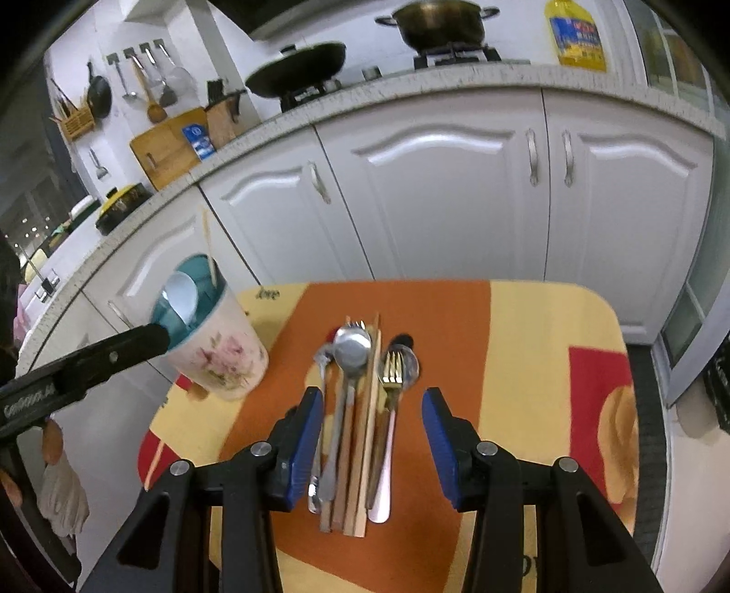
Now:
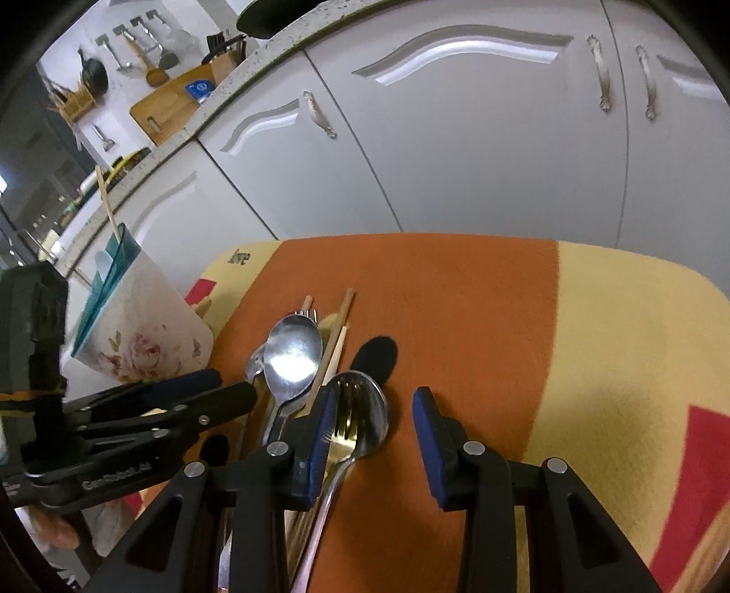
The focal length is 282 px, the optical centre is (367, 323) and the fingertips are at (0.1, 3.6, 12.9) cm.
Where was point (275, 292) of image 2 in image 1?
[312, 318]
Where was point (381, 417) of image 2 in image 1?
[414, 366]
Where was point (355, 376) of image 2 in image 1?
[396, 347]
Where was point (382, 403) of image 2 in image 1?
[414, 358]
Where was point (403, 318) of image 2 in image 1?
[412, 325]
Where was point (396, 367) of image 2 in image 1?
[414, 346]
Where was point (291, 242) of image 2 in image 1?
[317, 285]
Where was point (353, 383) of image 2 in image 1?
[396, 351]
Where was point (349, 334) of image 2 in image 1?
[383, 334]
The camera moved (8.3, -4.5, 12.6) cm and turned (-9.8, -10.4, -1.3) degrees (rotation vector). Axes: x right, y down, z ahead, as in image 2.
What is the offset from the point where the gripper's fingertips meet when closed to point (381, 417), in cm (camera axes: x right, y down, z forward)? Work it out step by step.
Match in image 1: (414, 366)
Lens distortion: small
With the camera's turn undone = (414, 366) rotated by (9.8, 10.4, 1.3) degrees = (468, 320)
Shift in y = 320 - 417 = -97 px
Pixels from centre = 320 - 323 = -3 px
Depth = (focal length × move down - pixels from centre × move ahead) / shift = (282 × (-4.5) - (-3) × 12.6) / (-97) = (-1269 - (-37.8)) / (-97) = -1231.2 / (-97) = 12.7 cm
Right of the camera ≈ 0.7 cm
Down from the camera ≈ 4.4 cm
From the fingertips = (right, down, depth) - fingertips = (0.7, 4.4, 12.7) - (0.1, 3.6, 12.9) = (0.6, 0.8, -0.2) cm
Between the fingers? yes
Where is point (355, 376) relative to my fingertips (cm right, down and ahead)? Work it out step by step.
Match in image 1: (396, 347)
Lens distortion: small
With the camera's turn undone = (396, 347) rotated by (9.8, 10.4, 1.3) degrees = (449, 300)
Shift in x = 449 - 355 = 94 px
Pixels from centre = 449 - 367 = 82 px
Depth = (focal length × move right - pixels from centre × move ahead) / shift = (282 × 8.3 - 82 × 12.6) / 94 = (2340.6 - 1033.2) / 94 = 1307.4 / 94 = 13.9 cm
Right of the camera = (x - centre x) × depth / focal length = (355 - 367) × 13.9 / 282 = -0.6 cm
Down from the camera = (y - centre y) × depth / focal length = (376 - 323) × 13.9 / 282 = 2.6 cm
From the fingertips = (right, down, depth) - fingertips = (-0.6, 2.6, 13.9) - (0.1, 3.6, 12.9) = (-0.7, -1.0, 1.0) cm
Between the fingers? maybe
